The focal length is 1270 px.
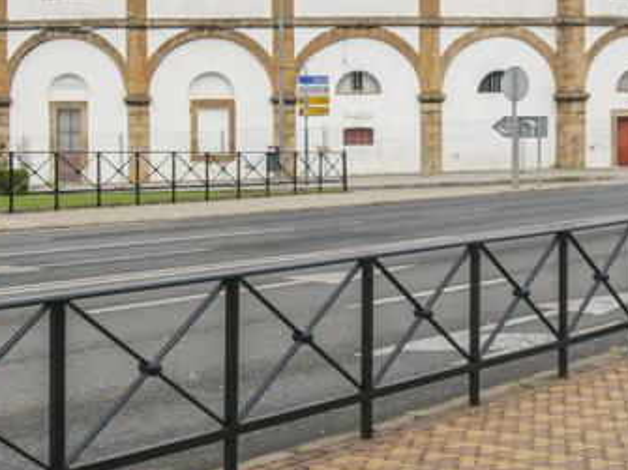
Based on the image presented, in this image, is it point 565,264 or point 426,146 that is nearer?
point 565,264

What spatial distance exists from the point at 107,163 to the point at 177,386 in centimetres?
3853

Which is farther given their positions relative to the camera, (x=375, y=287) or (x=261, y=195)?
(x=261, y=195)

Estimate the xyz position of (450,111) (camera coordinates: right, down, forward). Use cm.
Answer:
(493, -445, 4521)

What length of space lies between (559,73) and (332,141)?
886 cm

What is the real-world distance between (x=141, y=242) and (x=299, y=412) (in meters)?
13.2

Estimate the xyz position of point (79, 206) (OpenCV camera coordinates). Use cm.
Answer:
(-506, -62, 2758)

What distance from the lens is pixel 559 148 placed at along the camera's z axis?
4616 centimetres

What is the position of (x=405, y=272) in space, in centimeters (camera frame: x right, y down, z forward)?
(77, 31, 1065)

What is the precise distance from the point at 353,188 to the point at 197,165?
8852 millimetres

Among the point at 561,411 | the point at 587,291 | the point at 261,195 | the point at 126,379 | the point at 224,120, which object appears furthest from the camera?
the point at 224,120

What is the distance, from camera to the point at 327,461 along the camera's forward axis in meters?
6.58

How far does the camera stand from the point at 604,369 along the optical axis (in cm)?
893

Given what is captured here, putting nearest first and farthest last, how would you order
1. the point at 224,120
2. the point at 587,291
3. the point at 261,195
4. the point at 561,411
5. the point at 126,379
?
1. the point at 126,379
2. the point at 561,411
3. the point at 587,291
4. the point at 261,195
5. the point at 224,120

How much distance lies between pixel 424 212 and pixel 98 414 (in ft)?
65.7

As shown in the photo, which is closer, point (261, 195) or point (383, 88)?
point (261, 195)

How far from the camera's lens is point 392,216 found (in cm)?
2478

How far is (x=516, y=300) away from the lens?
26.8ft

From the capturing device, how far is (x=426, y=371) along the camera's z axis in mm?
8424

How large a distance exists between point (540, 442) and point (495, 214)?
58.2ft

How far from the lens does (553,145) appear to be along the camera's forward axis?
151 feet

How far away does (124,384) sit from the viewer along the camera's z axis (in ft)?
20.2

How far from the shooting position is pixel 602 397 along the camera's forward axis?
315 inches
